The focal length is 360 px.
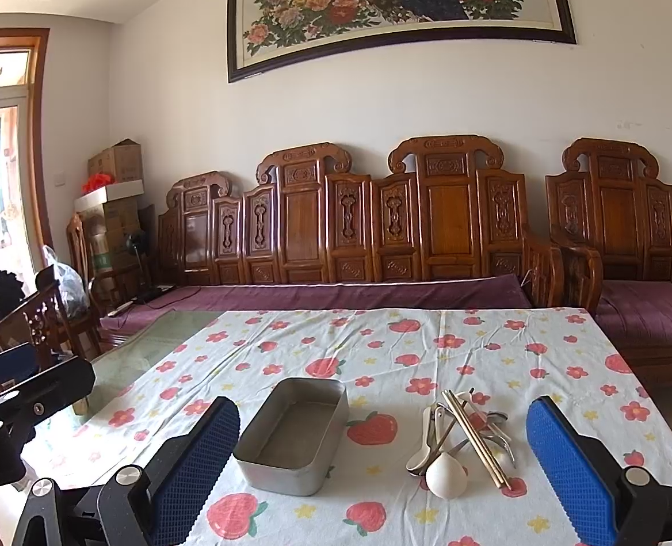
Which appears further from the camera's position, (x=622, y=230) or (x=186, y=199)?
(x=186, y=199)

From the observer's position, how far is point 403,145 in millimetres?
1535

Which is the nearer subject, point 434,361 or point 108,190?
point 434,361

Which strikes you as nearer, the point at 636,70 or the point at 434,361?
the point at 434,361

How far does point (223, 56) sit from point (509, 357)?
6.883 ft

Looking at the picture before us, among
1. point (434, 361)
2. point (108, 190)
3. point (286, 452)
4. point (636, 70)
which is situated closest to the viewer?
point (286, 452)

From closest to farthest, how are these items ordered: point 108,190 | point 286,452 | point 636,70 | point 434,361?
point 286,452 → point 434,361 → point 636,70 → point 108,190

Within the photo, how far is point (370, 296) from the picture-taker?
142.5 centimetres

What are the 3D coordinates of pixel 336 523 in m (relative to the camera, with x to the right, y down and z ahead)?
(-0.008, 0.295, 0.346)

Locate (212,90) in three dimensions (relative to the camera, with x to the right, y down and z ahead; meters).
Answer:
(-0.761, -1.086, 1.821)

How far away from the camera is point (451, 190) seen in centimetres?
148.8

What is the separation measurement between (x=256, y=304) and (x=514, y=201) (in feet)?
3.97

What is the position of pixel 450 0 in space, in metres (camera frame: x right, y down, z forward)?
(0.483, -1.331, 1.271)

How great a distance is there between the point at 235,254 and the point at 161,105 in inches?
46.82

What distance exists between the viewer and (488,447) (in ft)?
1.33

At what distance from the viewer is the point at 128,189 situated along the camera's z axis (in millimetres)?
1949

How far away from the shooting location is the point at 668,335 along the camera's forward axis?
28.10 inches

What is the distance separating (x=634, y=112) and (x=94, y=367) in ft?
7.76

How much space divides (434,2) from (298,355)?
1673mm

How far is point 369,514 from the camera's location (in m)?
0.35

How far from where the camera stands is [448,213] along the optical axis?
4.912 ft

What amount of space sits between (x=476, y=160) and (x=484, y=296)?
0.64m

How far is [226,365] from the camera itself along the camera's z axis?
0.78m
